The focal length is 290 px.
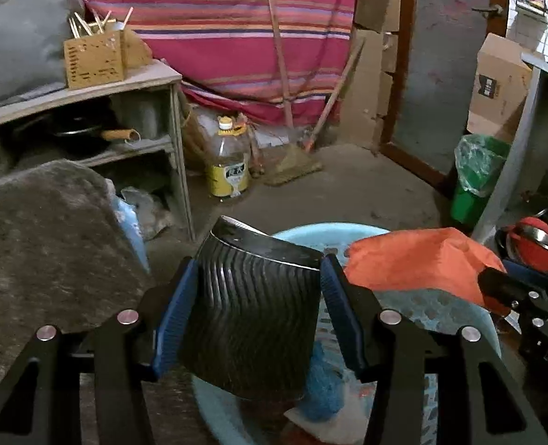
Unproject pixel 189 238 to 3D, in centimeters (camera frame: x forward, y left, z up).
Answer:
(95.0, 28.6, -5.8)

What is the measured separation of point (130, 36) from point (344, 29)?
1.07 m

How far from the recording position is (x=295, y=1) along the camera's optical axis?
0.99 meters

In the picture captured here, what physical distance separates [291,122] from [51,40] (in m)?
1.04

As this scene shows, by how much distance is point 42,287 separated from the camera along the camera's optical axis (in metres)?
0.19

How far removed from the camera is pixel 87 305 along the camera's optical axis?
0.19 m

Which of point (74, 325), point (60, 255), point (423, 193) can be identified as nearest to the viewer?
point (74, 325)

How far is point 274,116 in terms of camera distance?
4.226 ft

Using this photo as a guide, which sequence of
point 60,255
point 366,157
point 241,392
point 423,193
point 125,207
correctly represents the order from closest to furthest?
point 241,392
point 60,255
point 125,207
point 423,193
point 366,157

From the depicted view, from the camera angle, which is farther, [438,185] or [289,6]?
[438,185]

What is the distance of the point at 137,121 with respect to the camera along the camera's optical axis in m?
0.69

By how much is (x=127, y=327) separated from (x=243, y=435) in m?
0.12

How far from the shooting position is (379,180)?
1.36m

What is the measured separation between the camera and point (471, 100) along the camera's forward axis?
3.143 feet

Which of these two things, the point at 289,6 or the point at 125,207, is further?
the point at 289,6

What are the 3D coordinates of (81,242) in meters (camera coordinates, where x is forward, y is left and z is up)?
(0.236, 0.186, -0.024)

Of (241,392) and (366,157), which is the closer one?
(241,392)

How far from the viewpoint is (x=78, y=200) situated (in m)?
0.29

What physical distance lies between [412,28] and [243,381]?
1577 mm

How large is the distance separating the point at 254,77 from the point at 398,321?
48.63 inches

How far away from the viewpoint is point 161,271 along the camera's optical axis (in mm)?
855

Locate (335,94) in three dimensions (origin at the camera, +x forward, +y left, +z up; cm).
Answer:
(137.4, -32.8, 65.9)

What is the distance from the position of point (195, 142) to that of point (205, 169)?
0.11 metres
